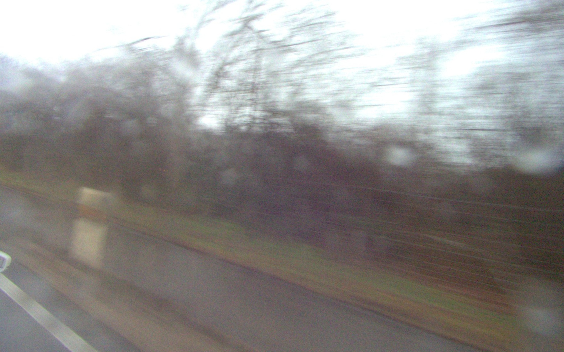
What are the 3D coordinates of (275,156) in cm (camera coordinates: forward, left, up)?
(804, 20, 73)

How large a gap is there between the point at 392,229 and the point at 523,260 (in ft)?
9.83

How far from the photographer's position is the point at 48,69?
13.7 m

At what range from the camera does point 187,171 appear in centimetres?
1308

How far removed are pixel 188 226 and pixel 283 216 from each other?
3150 millimetres

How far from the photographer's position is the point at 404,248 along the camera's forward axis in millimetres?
7579

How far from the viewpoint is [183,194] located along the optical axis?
36.5 ft

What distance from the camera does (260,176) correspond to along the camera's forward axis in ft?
32.8

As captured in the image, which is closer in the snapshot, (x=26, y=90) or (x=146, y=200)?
(x=146, y=200)

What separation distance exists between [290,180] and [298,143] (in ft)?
4.96

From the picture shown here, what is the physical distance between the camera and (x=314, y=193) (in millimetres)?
8277

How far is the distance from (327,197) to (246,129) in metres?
2.99

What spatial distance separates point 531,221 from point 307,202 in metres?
5.57

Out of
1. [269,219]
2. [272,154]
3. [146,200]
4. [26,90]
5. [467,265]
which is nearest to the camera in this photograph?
[467,265]

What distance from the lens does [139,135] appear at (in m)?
13.9

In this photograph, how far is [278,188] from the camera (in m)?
9.88

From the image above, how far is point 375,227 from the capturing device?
22.4ft

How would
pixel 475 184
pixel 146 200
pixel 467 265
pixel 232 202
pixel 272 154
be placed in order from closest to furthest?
pixel 467 265
pixel 272 154
pixel 232 202
pixel 475 184
pixel 146 200

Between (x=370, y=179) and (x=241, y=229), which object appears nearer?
(x=370, y=179)

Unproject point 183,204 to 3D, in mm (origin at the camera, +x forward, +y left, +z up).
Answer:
(10926, 3752, -736)

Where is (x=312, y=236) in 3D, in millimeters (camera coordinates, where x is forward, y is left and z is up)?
(8995, -915, -1564)

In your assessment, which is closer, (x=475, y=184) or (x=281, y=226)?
(x=281, y=226)

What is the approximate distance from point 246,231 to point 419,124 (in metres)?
5.50
